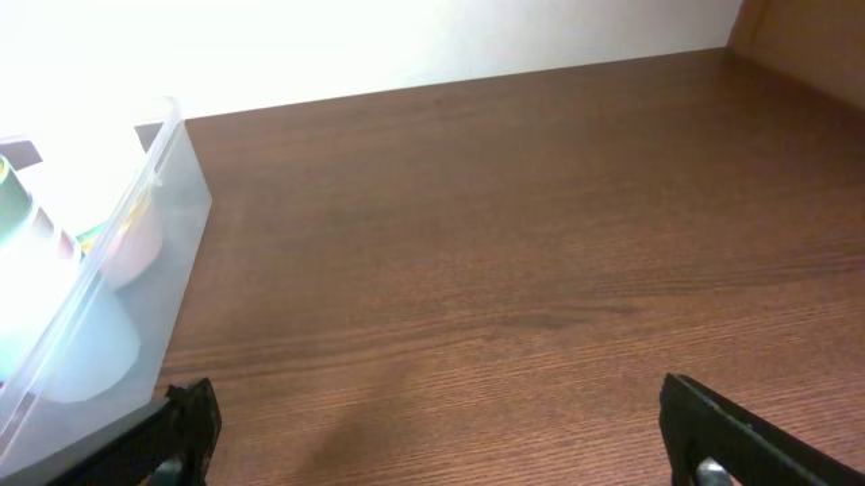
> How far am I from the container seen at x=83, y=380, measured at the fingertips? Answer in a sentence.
The container seen at x=83, y=380 lies roughly 20.3 centimeters from the fingertips.
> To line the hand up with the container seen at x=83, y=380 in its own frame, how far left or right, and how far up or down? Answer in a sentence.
To line the gripper up with the container seen at x=83, y=380 in its own frame, it should move 16.6 centimeters to the left and 7.6 centimeters down.
